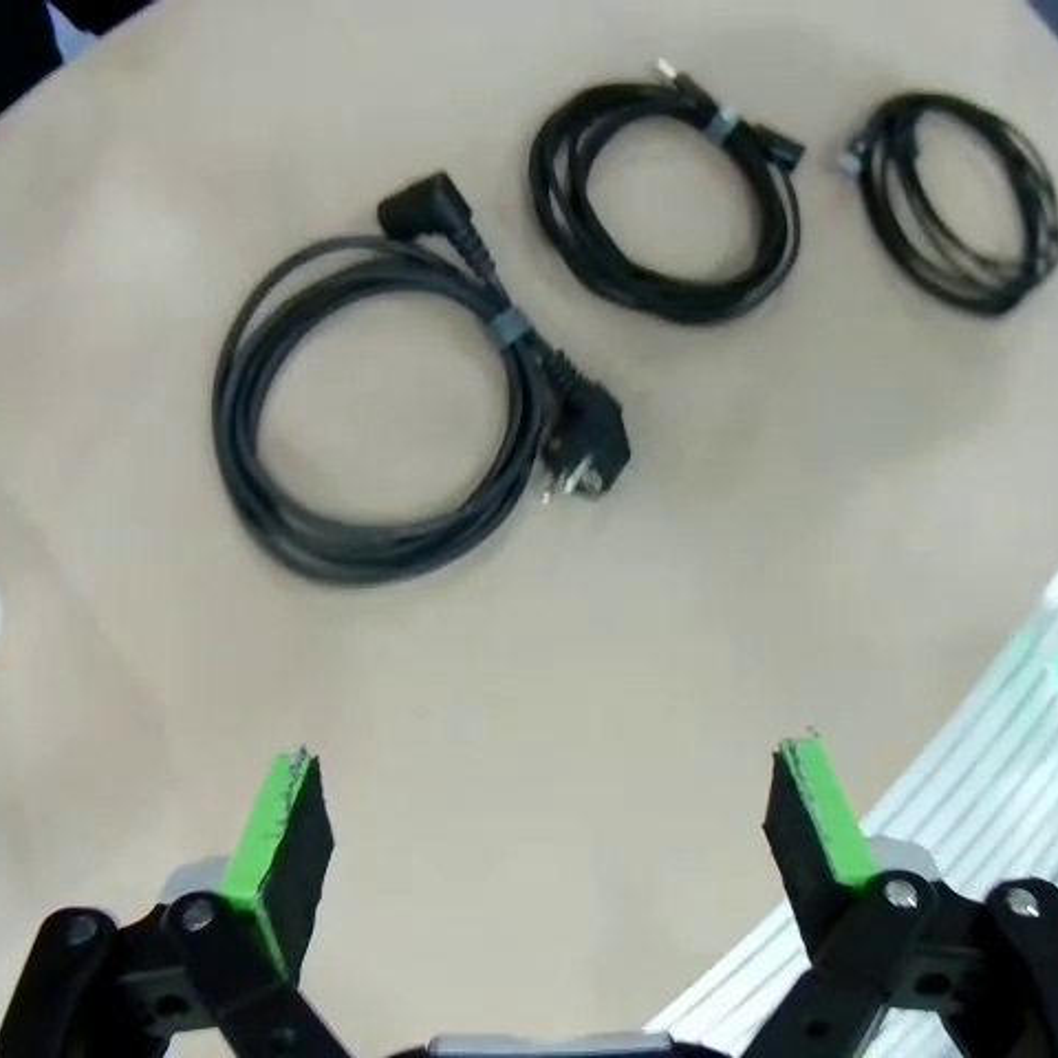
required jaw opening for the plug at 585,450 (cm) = 4
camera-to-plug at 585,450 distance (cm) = 35
